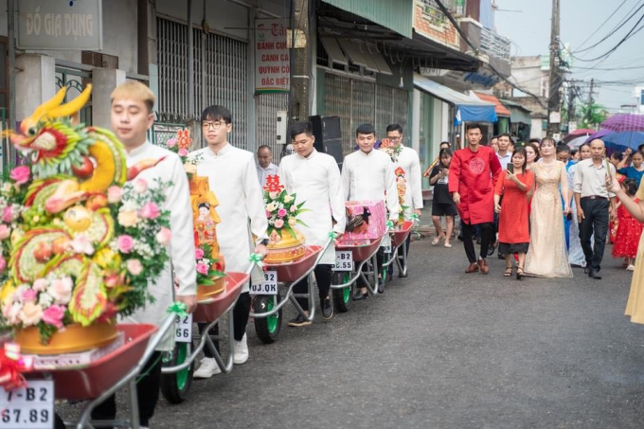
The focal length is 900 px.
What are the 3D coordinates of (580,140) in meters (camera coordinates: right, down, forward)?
(10.34, -2.96, 36.19)

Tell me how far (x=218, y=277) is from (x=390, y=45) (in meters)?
18.5

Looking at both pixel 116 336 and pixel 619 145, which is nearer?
pixel 116 336

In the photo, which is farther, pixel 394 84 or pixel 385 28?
pixel 394 84

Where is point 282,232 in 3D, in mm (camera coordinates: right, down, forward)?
(-342, 156, 7852)

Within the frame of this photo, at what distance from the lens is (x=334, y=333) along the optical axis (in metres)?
8.25

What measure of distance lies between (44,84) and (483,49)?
2491 cm

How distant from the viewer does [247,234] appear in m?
6.85

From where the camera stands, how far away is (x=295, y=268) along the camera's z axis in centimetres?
771

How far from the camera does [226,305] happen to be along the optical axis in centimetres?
580

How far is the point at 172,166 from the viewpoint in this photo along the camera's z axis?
459cm

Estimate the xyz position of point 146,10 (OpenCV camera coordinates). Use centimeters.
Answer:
(-243, -282, 1249)

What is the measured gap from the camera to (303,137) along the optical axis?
8.58 m

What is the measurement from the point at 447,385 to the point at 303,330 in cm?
232

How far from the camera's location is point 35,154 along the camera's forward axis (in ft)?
12.8

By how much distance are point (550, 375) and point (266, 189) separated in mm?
2997

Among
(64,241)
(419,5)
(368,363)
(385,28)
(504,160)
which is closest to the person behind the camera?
(64,241)

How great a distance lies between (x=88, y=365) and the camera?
3.58 metres

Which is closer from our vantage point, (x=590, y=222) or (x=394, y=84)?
(x=590, y=222)

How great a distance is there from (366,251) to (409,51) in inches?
655

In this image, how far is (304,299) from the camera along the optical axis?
29.0ft

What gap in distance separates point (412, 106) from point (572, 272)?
15768mm

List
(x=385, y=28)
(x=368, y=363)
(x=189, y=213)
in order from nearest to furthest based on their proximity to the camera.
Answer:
(x=189, y=213) < (x=368, y=363) < (x=385, y=28)
